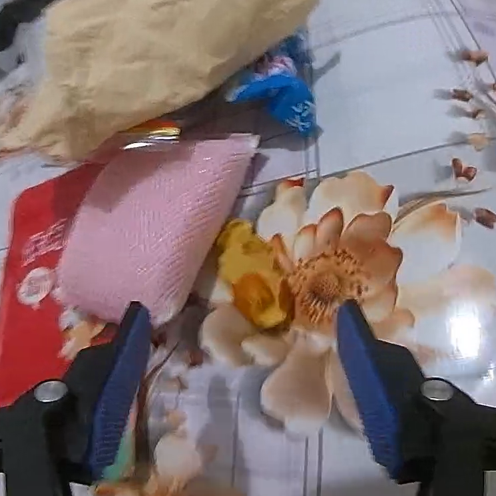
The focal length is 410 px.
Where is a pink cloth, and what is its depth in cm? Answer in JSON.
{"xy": [145, 228], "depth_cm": 17.7}
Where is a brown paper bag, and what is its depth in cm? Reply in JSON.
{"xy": [153, 33], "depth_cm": 18.8}
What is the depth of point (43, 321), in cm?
22.5
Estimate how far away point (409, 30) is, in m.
0.209
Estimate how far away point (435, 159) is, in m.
0.164
